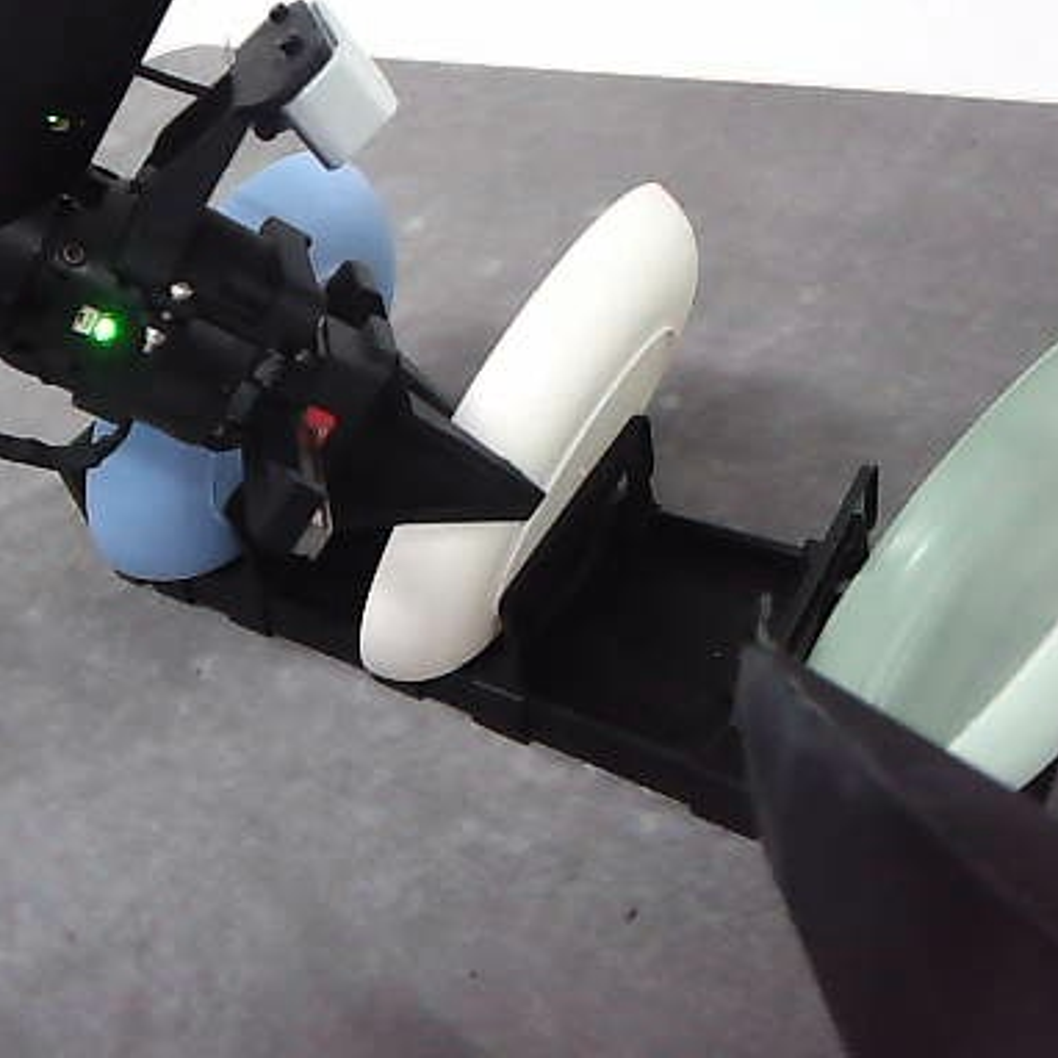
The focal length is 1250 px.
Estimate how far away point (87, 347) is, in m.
0.329
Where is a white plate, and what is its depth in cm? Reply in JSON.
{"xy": [580, 364], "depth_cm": 36.9}
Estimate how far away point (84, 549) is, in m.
0.630
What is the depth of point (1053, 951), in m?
0.076
